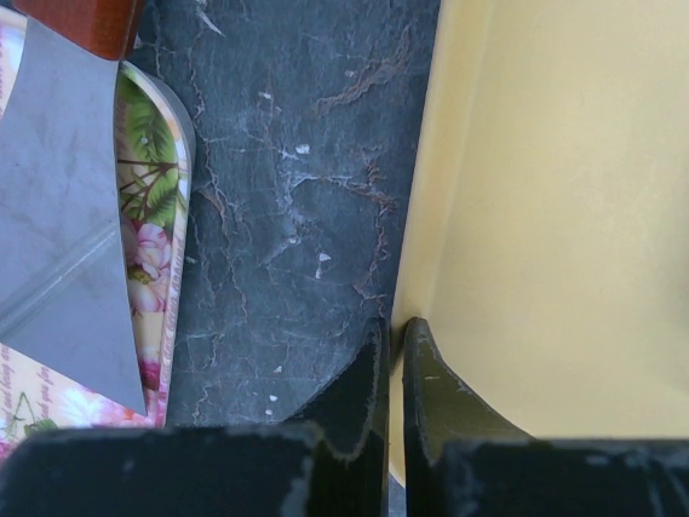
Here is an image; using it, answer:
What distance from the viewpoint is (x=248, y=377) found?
0.596 feet

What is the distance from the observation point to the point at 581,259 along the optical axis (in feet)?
0.417

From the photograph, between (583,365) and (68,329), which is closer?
(583,365)

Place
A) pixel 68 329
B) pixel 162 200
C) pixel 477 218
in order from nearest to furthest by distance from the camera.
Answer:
1. pixel 477 218
2. pixel 162 200
3. pixel 68 329

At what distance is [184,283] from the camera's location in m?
0.170

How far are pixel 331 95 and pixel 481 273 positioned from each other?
0.060 m

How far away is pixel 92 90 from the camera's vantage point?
12.7 centimetres

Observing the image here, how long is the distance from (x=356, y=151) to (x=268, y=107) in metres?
0.025

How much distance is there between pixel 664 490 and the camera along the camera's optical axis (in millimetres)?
29

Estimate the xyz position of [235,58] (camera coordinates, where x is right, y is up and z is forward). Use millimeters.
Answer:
(-26, 49, 132)

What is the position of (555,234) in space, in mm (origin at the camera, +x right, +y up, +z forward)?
(53, 6, 127)

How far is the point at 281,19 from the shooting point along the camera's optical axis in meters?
0.125

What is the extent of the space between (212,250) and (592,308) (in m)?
0.110

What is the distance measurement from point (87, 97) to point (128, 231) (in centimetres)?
4.5

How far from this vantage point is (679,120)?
106mm

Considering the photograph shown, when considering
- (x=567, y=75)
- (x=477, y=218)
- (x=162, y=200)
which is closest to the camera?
(x=567, y=75)

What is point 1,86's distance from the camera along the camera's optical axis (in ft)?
0.499

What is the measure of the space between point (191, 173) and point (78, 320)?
0.068 m

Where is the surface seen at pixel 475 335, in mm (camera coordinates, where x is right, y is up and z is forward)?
(38, -22, 146)

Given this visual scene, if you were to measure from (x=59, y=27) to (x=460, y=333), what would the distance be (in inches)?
4.68

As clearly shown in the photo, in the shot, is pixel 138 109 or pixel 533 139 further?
pixel 138 109

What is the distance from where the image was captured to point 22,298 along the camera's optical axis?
7.07 inches

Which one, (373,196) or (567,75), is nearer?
(567,75)
